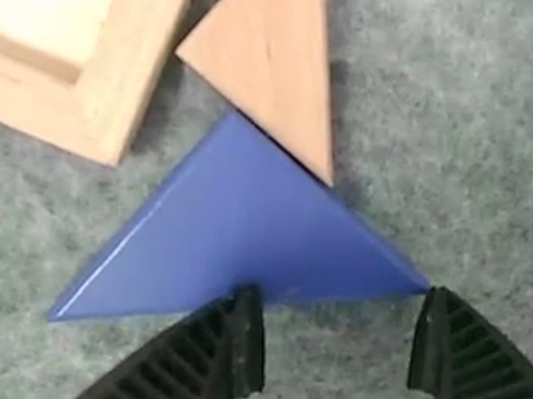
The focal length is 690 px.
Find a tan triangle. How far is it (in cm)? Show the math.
Pixel: (273, 43)
Edges: (182, 42), (326, 37)
Size in the image = √((326 - 182)² + (42 - 37)²) = 144 px
Real size ≈ 2.3 cm
Distance = focal length · real size / size in the image = 690 · 2.3 / 144 = 11.0 cm
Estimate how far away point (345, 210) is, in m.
0.12
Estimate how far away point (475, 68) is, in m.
0.13
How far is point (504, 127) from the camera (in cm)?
12.8
